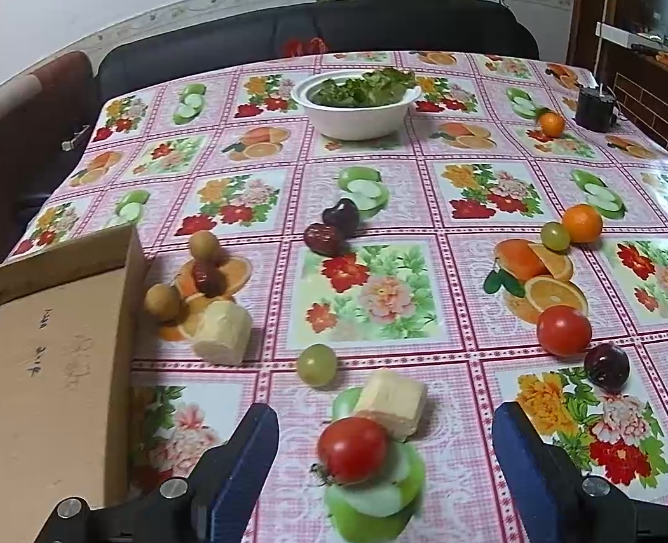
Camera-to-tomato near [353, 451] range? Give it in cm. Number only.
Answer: 15.7
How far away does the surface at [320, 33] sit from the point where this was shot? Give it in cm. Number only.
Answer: 129.7
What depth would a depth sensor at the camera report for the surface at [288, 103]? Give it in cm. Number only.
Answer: 51.2
